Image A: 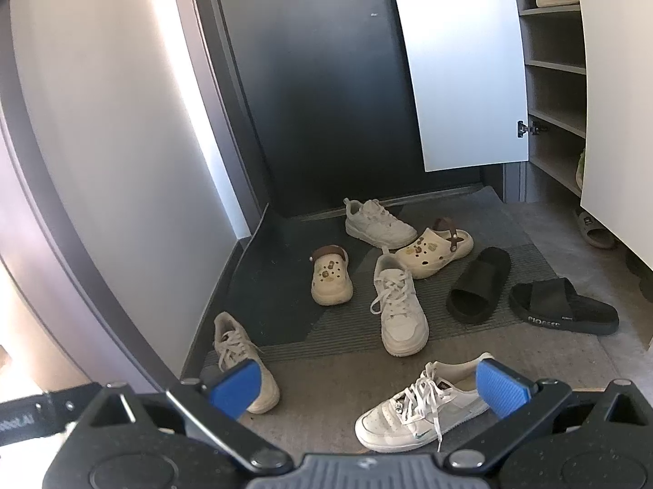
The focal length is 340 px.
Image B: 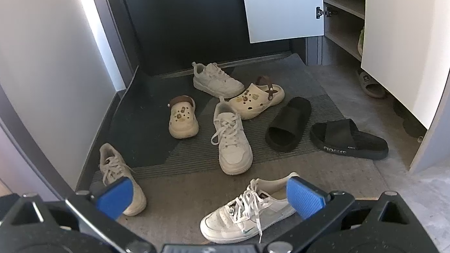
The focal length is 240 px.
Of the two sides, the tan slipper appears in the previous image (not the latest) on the right.
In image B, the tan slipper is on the right.
